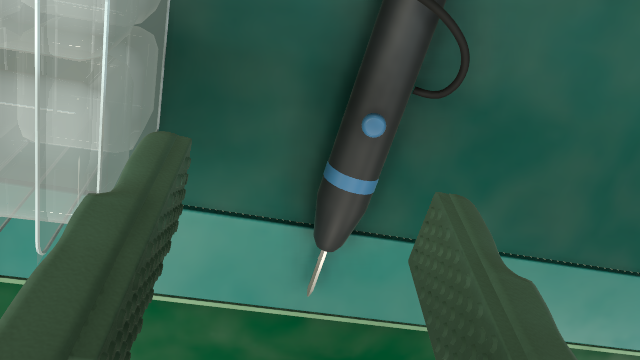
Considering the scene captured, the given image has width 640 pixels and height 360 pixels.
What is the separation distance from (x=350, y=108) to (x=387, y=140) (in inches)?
0.98

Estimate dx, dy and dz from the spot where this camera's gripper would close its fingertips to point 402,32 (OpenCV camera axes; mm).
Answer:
(42, -71, 118)

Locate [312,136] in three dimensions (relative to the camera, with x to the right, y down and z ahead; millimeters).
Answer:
(-4, -24, 310)

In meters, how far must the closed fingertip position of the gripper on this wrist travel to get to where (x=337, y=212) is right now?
0.154

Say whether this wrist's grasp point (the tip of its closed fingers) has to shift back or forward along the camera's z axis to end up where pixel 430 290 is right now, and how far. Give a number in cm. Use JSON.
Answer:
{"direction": "back", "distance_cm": 1.8}

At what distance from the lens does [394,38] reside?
26.5 centimetres

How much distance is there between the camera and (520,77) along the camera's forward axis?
1.016ft

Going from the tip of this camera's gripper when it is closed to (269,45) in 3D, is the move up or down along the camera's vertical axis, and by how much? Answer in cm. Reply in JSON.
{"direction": "up", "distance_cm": 7.0}

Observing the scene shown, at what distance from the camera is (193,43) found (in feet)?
0.926

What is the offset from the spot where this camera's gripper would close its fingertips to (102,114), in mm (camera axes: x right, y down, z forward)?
(-57, -20, 10)

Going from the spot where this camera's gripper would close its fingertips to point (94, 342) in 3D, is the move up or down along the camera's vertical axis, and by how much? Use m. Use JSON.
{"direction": "down", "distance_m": 0.018}

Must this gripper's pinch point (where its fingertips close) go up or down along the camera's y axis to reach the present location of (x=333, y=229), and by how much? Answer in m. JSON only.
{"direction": "down", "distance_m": 0.025}

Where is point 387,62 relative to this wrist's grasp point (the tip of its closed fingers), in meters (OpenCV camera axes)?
(0.036, -0.058, 0.123)

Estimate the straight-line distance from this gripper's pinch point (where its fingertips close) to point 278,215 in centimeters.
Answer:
18.3

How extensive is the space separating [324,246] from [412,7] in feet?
0.441

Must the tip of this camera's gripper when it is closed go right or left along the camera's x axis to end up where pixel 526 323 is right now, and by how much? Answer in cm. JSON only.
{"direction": "right", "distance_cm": 3.9}

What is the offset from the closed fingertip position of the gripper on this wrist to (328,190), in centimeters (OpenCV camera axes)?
(0.8, 0.4, 15.3)

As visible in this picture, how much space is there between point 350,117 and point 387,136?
0.069 feet

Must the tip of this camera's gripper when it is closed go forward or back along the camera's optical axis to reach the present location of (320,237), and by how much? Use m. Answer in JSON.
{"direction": "forward", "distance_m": 0.165}

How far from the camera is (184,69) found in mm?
287
